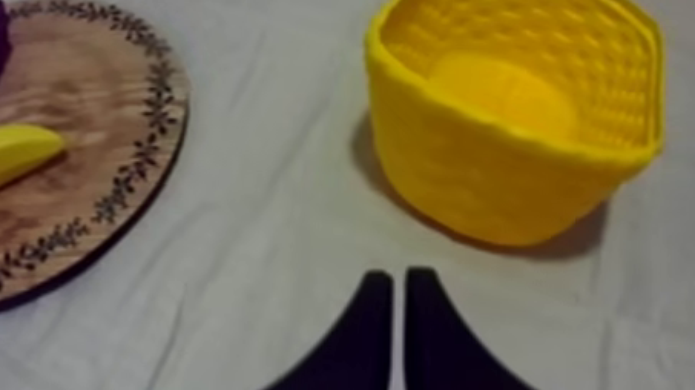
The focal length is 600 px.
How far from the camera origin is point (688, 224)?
0.41 m

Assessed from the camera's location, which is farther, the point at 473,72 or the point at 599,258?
the point at 473,72

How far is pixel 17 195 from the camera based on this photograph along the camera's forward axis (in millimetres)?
352

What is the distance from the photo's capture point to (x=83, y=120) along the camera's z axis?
0.40m

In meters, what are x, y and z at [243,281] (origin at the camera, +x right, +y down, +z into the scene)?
(-0.061, 0.050, 0.341)

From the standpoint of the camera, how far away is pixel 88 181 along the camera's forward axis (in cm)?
36.1

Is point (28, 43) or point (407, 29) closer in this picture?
point (407, 29)

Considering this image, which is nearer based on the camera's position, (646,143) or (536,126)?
(646,143)

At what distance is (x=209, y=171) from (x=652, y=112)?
0.29 meters

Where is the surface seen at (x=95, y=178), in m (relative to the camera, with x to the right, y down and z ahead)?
(-0.163, -0.010, 0.362)

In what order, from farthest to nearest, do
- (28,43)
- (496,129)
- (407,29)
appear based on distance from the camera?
1. (28,43)
2. (407,29)
3. (496,129)

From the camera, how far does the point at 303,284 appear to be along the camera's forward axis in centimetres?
34.4

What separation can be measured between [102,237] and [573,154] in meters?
0.27

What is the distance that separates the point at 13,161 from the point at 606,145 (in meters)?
0.41

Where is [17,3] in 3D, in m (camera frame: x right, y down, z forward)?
(-0.306, -0.169, 0.464)

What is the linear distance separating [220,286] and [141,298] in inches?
1.85

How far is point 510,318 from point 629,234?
0.13 meters

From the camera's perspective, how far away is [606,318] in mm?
351

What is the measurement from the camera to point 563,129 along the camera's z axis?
454 millimetres

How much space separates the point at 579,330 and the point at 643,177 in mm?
167

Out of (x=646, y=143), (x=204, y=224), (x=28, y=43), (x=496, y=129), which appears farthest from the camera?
(x=28, y=43)

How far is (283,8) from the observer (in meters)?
0.51

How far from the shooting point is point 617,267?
1.236 feet
